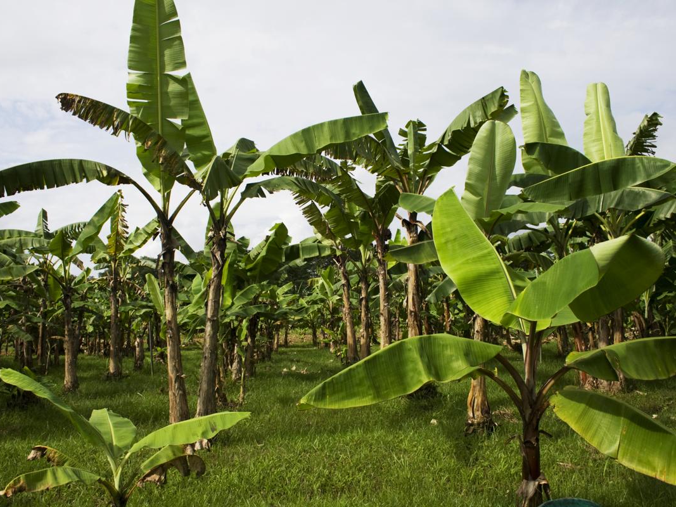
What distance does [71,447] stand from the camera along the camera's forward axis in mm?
6992

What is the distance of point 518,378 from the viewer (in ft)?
13.3

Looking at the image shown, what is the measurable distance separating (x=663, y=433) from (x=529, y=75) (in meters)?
7.21

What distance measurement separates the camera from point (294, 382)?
1303 centimetres

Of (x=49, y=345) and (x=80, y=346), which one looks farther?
(x=80, y=346)

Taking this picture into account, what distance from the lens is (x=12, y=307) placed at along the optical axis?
14.8m

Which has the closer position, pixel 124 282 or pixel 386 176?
pixel 386 176

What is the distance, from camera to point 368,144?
8228 millimetres

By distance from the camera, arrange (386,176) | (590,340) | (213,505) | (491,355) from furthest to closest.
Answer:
1. (590,340)
2. (386,176)
3. (213,505)
4. (491,355)

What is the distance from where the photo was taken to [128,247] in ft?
35.9

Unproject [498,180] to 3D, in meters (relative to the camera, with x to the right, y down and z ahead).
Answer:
(1.88, -0.85, 5.79)

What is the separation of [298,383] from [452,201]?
967 centimetres

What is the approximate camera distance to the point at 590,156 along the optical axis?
7919mm

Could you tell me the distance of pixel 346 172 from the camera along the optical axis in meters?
8.67

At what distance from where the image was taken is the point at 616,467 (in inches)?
231

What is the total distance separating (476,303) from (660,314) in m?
15.1

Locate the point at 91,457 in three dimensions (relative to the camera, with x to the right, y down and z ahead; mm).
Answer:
(-3277, 2709, 6576)

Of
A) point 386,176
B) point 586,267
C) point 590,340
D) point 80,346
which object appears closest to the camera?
point 586,267

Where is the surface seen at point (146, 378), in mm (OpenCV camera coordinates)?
(-5589, 3645, 14404)

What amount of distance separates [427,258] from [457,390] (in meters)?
5.54

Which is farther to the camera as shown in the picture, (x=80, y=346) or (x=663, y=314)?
(x=80, y=346)

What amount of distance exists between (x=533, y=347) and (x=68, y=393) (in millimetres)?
11277

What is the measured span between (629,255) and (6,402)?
11.4 m
